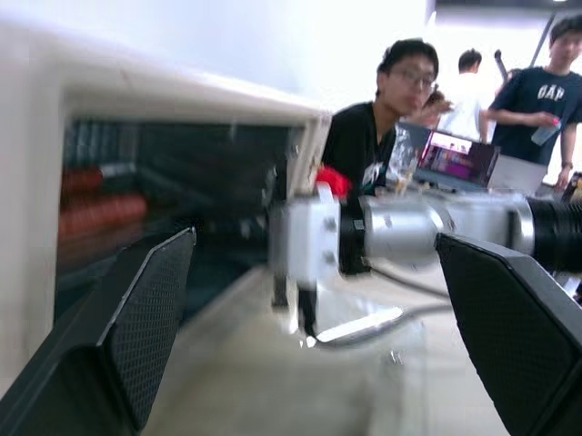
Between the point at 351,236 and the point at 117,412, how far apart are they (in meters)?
0.19

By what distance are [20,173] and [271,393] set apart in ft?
0.68

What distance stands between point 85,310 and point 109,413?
0.064 feet

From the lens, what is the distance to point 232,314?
304 mm

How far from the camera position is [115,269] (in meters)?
0.07

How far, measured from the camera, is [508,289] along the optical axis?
2.81 inches

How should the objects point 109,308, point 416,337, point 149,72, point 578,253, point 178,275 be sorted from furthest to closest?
point 416,337, point 578,253, point 149,72, point 178,275, point 109,308

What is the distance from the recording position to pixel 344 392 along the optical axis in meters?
0.26

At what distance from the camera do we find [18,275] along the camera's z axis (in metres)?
0.11

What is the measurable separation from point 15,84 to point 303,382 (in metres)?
0.24

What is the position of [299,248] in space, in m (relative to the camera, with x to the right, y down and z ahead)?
(0.005, 0.017, 0.209)

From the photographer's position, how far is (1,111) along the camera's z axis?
0.302ft

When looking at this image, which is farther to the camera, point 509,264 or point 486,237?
point 486,237

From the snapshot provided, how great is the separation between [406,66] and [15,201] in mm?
1027

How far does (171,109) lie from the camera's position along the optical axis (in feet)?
0.50

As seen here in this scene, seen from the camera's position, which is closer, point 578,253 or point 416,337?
point 578,253

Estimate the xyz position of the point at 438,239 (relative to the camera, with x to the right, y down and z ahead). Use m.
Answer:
(0.043, 0.006, 0.103)

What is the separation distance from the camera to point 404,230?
239 mm

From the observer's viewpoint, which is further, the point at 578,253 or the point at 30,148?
the point at 578,253

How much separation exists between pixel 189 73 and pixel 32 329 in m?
0.12

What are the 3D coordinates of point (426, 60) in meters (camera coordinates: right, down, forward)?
(0.365, -0.429, 0.958)

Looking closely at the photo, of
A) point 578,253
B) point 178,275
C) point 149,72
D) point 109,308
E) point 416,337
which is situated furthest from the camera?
point 416,337

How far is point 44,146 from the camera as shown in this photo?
10.4 cm
